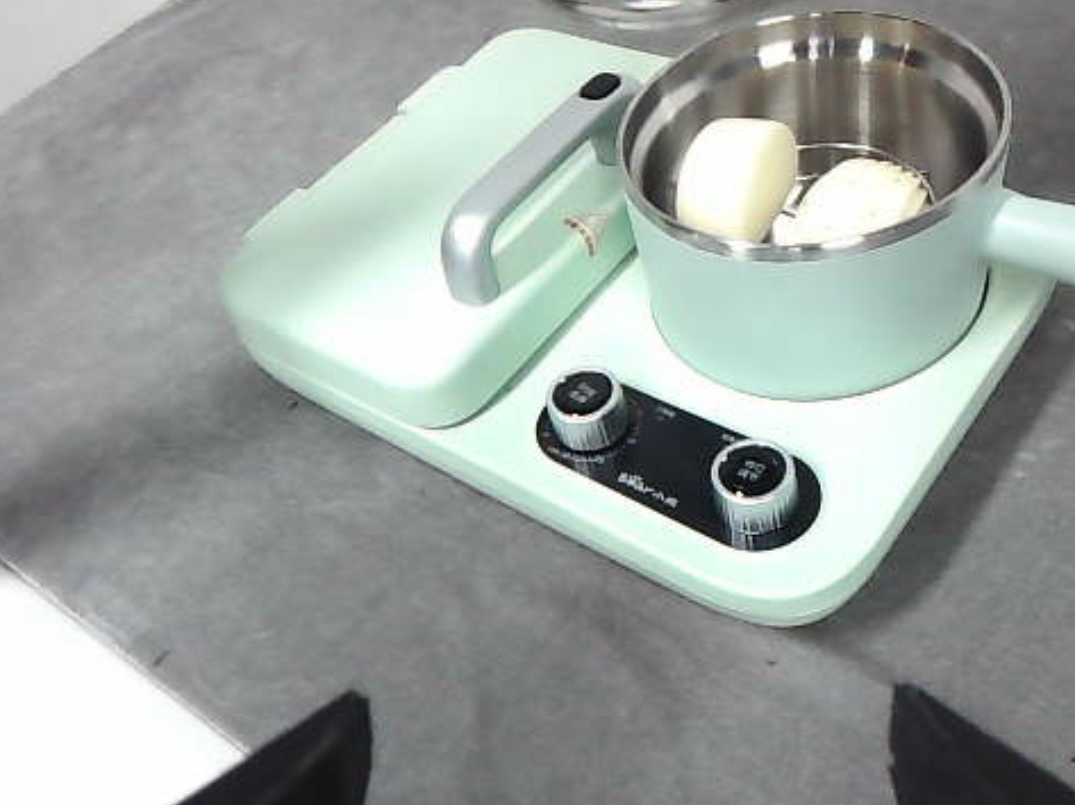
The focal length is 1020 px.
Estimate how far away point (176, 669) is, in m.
0.475
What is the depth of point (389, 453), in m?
0.536
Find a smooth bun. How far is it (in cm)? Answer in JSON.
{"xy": [732, 178], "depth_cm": 43.8}
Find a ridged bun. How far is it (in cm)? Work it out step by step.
Pixel: (862, 201)
Endpoints: (772, 235), (917, 171)
Span in pixels = √((917 − 772)² + (235 − 171)²) = 158 px
Physical span ≈ 6.6 cm
Distance from the camera = focal length × physical span ÷ span in pixels = 1020 × 6.6 ÷ 158 = 42.6 cm
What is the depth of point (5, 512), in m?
0.555
